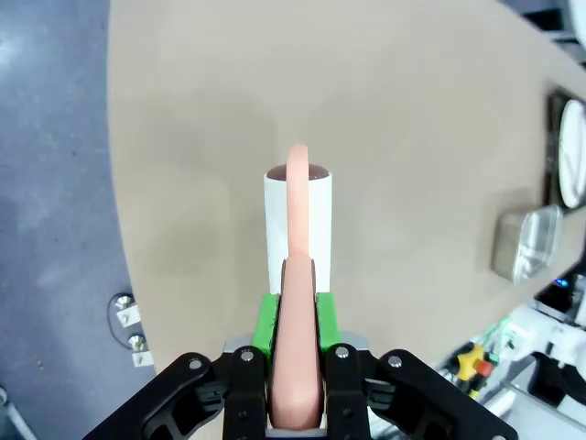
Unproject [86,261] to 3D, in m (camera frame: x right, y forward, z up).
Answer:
(-0.684, 0.957, -0.122)

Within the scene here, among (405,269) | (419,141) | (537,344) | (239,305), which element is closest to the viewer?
(239,305)

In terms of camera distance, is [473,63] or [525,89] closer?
[473,63]

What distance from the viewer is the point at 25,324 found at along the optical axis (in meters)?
0.879

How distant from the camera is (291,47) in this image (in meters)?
0.271

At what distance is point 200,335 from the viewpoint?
300 millimetres

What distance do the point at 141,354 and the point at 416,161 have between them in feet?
3.833

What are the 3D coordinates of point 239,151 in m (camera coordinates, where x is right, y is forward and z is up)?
(-0.045, 0.276, 0.062)

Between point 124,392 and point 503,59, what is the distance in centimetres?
153.9

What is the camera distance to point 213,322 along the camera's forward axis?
302 millimetres

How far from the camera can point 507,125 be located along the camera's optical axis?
0.440 m

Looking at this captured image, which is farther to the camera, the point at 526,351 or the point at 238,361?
the point at 526,351

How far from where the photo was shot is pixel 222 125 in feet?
0.867

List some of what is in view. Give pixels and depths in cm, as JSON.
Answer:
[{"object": "pink-handled roller", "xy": [297, 357], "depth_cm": 10.8}]

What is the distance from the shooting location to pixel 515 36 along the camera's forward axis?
0.414 m

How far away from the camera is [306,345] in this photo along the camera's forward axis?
114 mm

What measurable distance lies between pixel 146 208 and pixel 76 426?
4.664ft

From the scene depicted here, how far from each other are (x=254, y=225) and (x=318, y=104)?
5.02 inches
